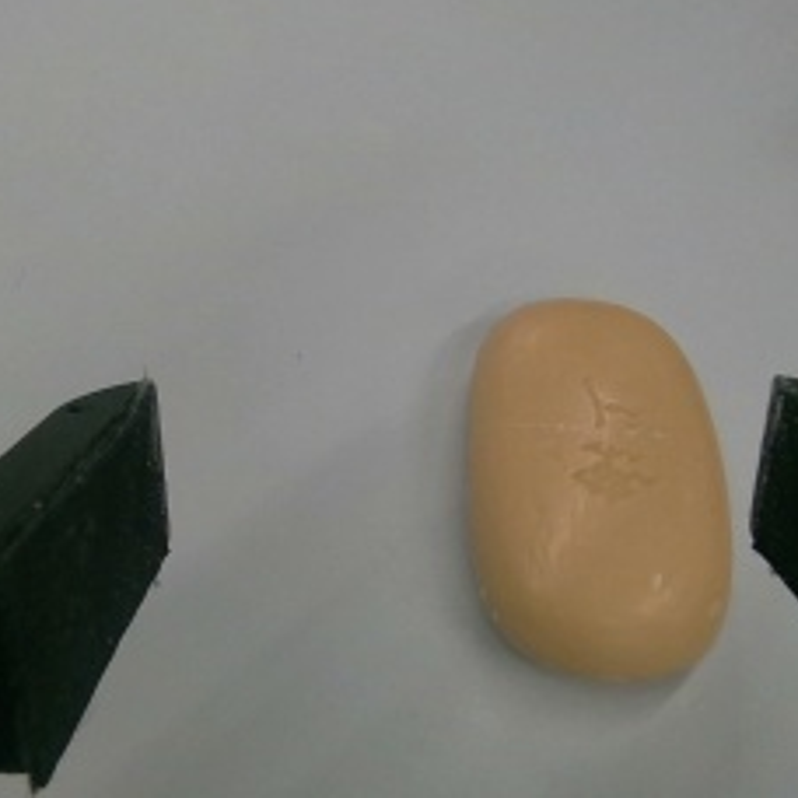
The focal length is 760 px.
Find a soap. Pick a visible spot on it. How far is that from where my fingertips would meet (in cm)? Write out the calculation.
Where the fingertips would meet: pixel (446, 428), depth ≈ 11.4 cm
Soap: pixel (600, 526), depth ≈ 15.6 cm
Ahead = object depth − fingertip depth = 15.6 − 11.4 = 4.2 cm
Right of the fingertips ≈ 3.5 cm
Down from the fingertips ≈ 2.3 cm
Straight-line distance = √(ahead² + right² + down²) = √(4.2² + 3.5² + 2.3²) = 5.9 cm
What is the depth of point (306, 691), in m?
0.16
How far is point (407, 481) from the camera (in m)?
0.18
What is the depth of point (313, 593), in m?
0.17
